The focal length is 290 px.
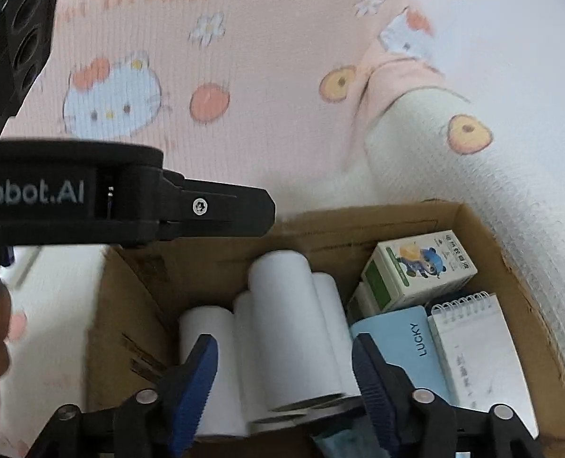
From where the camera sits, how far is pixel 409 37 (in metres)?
0.369

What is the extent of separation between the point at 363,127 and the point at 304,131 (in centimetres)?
10.4

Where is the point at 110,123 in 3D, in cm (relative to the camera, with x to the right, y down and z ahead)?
(-28.0, -18.2, 39.5)

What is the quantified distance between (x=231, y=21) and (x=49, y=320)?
50.4 cm

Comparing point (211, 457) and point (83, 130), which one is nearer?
point (211, 457)

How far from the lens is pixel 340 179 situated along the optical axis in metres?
0.499

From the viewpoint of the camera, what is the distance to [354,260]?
9.21 inches

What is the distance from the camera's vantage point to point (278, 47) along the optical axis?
39.4 cm

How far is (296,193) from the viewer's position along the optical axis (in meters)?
0.499

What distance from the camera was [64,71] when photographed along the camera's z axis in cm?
31.7

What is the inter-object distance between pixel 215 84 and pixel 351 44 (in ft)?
0.762

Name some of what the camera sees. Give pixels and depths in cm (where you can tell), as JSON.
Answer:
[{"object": "spiral notepad", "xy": [479, 360]}, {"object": "blue booklet marked LUCKY", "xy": [404, 351], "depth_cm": 16.5}, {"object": "carton", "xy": [418, 275]}]

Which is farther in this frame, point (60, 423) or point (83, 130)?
point (83, 130)

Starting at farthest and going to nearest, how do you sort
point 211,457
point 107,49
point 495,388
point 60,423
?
point 107,49 → point 211,457 → point 495,388 → point 60,423

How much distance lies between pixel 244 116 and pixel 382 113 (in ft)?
0.707

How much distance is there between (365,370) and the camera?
89 millimetres

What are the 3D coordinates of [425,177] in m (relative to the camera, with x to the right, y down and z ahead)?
(0.164, -0.063, 0.302)

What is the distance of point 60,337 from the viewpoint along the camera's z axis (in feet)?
0.905
